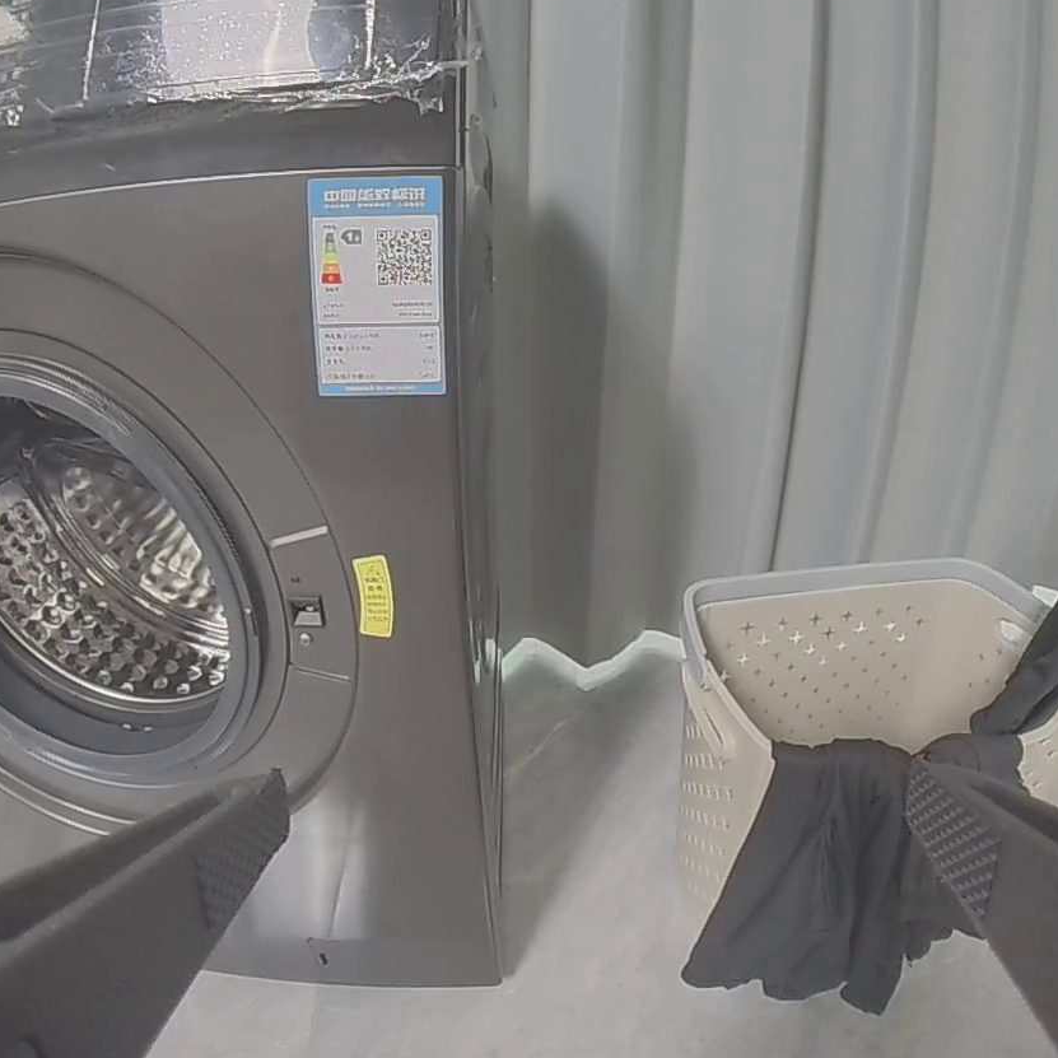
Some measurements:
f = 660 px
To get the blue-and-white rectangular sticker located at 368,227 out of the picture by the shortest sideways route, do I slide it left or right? left
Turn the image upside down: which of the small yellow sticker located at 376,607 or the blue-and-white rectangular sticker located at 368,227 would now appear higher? the small yellow sticker
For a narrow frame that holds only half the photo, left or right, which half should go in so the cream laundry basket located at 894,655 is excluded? left
